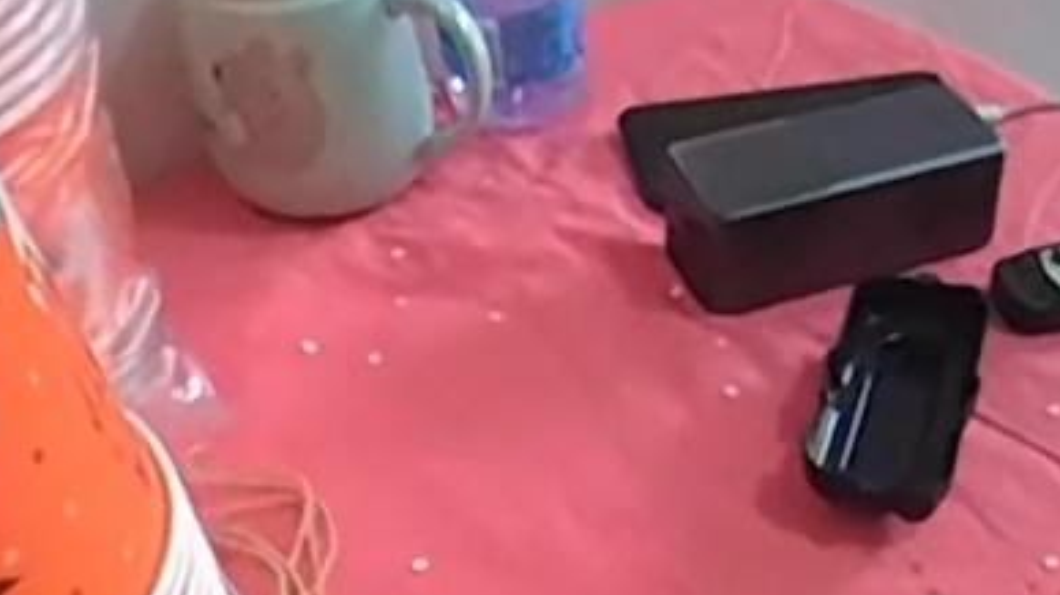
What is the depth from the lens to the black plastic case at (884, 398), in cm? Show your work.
Edge pixels: (931, 275), (864, 512)
True span across the view ≈ 8.8 cm
Apparent span = sqrt((931 - 864)^2 + (512 - 275)^2) = 246 px
Focal length ≈ 1540 px
Distance from the camera = focal length * true span / apparent span = 1540 * 8.8 / 246 = 55.1 cm
